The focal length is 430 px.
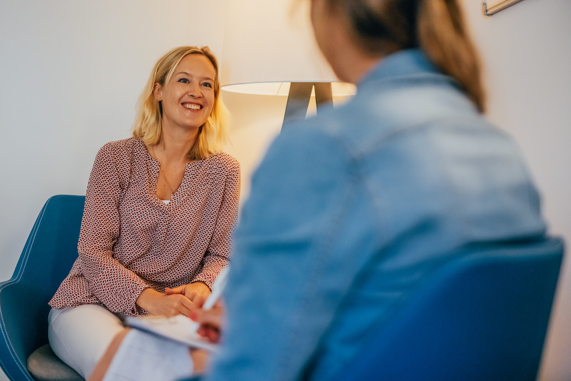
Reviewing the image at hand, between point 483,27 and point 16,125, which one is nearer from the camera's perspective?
point 483,27

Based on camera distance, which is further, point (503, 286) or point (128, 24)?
point (128, 24)

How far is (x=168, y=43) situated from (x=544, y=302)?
1.80m

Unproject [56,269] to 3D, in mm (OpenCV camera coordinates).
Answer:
(-826, 285, 1559)

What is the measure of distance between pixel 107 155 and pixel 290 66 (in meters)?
0.70

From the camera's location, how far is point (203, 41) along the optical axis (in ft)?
6.35

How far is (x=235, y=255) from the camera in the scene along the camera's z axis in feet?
1.54

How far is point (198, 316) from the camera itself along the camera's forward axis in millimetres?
703

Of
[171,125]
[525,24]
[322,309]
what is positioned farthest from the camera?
[171,125]

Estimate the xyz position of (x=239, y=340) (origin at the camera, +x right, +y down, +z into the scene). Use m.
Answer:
(-0.05, 0.15, 0.44)

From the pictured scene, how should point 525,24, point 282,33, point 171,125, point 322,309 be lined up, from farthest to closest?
point 171,125
point 282,33
point 525,24
point 322,309

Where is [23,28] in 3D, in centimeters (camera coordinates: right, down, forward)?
(-108, -66, 177)

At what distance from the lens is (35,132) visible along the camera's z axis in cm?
182

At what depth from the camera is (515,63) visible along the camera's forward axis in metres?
1.08

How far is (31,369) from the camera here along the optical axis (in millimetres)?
1195

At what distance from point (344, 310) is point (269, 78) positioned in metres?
1.01

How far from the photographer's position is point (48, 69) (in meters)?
1.80

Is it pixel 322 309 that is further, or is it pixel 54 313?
pixel 54 313

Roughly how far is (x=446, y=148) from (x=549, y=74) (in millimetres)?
734

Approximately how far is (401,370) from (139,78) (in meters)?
1.77

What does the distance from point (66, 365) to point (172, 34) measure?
1373mm

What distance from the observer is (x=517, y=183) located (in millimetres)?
480

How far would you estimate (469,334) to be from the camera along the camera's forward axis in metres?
0.44
